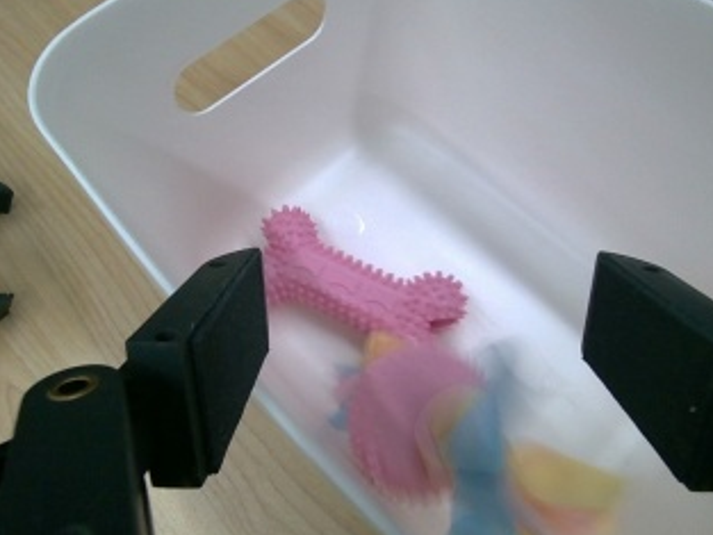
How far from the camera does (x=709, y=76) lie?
16.7 cm

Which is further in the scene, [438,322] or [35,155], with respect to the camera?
[35,155]

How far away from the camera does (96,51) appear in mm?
174

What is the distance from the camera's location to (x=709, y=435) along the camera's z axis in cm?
6.5

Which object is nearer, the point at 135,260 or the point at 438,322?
the point at 438,322

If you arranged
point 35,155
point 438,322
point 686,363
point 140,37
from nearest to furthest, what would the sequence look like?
point 686,363, point 140,37, point 438,322, point 35,155

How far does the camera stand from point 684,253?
219 mm

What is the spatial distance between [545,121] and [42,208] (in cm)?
30.1

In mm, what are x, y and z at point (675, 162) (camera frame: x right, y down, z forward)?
(133, -44, 198)

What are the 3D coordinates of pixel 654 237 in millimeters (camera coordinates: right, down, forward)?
(143, -14, 228)

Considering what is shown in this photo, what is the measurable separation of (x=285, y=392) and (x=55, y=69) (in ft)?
0.54

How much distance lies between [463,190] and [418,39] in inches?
3.43

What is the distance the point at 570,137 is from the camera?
0.762ft

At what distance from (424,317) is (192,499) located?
0.14m

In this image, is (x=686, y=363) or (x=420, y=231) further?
(x=420, y=231)

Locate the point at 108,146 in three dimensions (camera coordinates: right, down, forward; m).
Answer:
(-0.092, -0.045, 0.190)

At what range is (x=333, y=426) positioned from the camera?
23.9 cm

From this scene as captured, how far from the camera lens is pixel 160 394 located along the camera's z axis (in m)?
0.07

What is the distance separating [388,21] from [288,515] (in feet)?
0.82

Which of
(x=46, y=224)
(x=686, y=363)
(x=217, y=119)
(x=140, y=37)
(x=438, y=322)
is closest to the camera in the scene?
(x=686, y=363)

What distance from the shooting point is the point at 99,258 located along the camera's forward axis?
301 millimetres

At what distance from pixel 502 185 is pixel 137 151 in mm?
191

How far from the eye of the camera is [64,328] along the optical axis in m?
0.28
